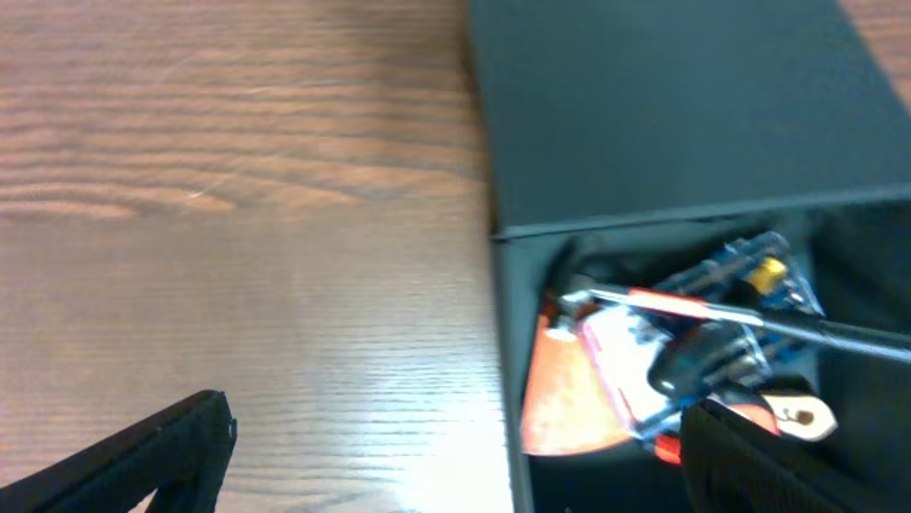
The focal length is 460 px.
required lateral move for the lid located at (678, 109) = Right.
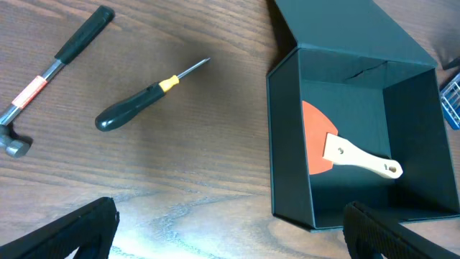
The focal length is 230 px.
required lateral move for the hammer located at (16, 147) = Left.
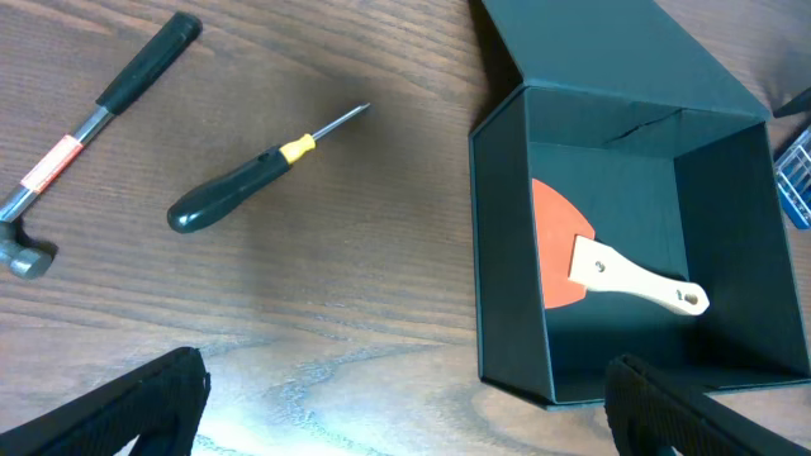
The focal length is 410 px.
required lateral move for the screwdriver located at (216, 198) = Left.
